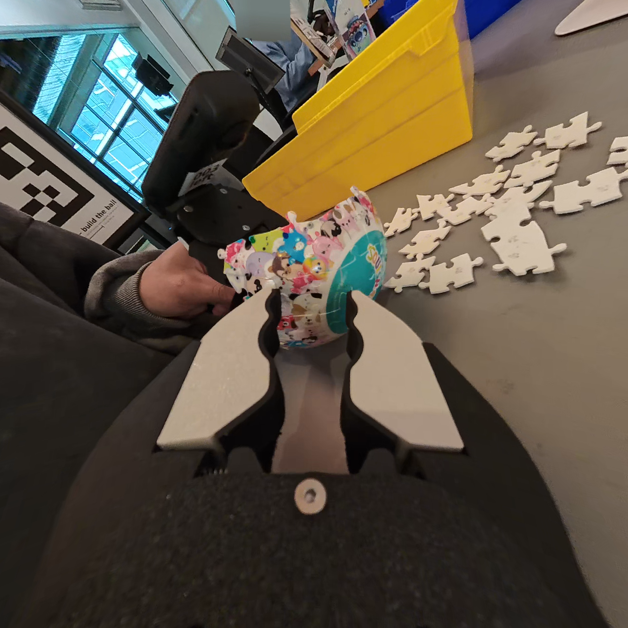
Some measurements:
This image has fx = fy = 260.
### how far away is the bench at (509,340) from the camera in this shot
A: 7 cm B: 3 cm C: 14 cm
C

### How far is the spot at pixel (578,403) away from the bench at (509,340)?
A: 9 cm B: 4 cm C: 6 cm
B

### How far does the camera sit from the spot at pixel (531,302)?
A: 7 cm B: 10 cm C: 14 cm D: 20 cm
C

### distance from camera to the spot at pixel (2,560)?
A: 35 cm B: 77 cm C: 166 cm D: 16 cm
D

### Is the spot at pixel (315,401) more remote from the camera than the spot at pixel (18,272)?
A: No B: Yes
A

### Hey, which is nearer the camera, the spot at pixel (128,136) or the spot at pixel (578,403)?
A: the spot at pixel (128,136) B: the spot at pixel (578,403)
B

